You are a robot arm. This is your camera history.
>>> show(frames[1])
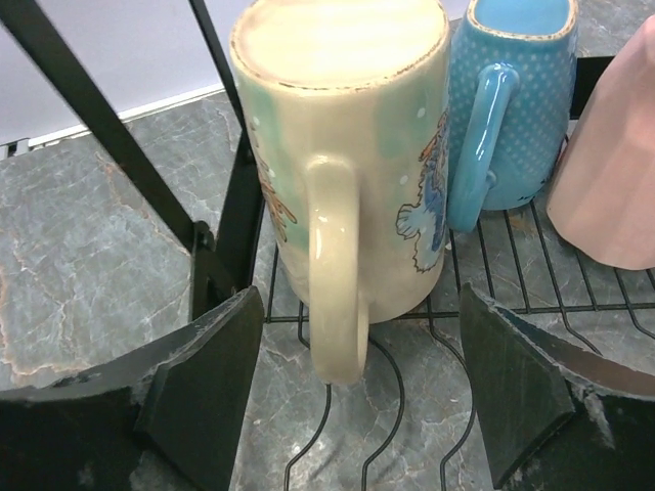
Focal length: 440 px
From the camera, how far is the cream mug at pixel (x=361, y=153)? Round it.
0.14 metres.
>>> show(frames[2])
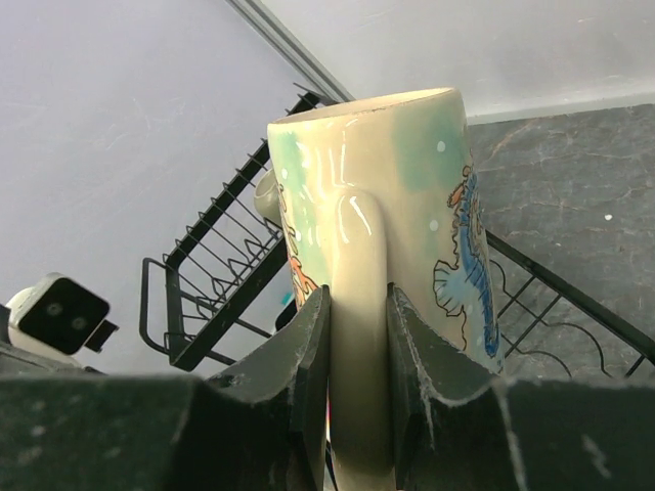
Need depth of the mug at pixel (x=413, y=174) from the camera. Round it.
The mug at pixel (x=413, y=174) sits about 0.14 metres away.
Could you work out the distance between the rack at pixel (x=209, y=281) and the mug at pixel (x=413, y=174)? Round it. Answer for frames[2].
I'd say 0.66 metres.
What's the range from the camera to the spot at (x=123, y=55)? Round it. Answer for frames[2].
It's 0.67 metres away.
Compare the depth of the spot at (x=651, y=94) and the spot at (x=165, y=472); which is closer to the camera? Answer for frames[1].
The spot at (x=165, y=472) is nearer.
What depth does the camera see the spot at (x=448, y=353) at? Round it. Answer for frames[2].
The depth is 0.09 metres.
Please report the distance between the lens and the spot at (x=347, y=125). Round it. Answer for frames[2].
I'd estimate 0.14 metres.
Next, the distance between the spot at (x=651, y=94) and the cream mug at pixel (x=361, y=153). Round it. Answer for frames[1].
Just about 0.13 metres.
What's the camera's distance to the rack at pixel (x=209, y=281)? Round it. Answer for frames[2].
0.76 metres or so.
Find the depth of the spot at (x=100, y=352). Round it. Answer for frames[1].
Around 0.28 metres.
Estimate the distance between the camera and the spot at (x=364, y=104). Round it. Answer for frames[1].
Maybe 0.13 metres.
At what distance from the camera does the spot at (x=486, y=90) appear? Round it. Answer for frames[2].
It's about 0.63 metres away.
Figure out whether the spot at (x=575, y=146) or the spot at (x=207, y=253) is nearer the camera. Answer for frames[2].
Going with the spot at (x=575, y=146).
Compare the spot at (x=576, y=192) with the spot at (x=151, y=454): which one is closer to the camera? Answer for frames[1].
The spot at (x=151, y=454), I think.
